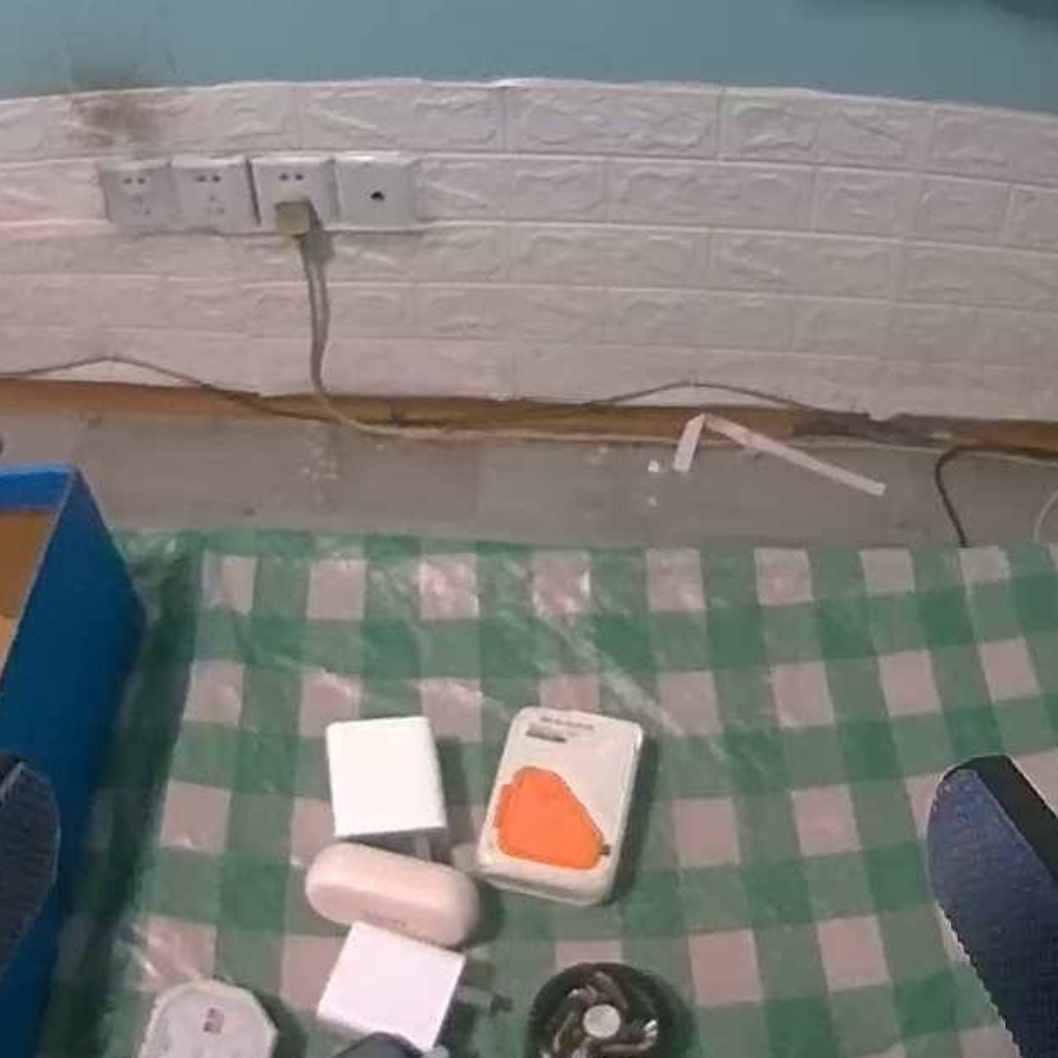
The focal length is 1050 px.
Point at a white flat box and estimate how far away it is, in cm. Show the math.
Location: (381, 775)
Edges: (327, 784), (441, 774)
Apparent size = sqrt((441 - 327)**2 + (784 - 774)**2) = 114 px
True size ~ 5.3 cm
Distance = focal length * true size / apparent size = 1050 * 5.3 / 114 = 48.8 cm
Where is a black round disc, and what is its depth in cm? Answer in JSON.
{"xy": [607, 1029], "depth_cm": 38.3}
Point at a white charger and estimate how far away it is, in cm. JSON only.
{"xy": [394, 987], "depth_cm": 39.9}
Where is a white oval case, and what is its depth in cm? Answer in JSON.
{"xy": [394, 885], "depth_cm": 42.3}
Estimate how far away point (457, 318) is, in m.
1.125
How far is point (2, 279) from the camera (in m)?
1.147
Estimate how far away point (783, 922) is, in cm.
44.3
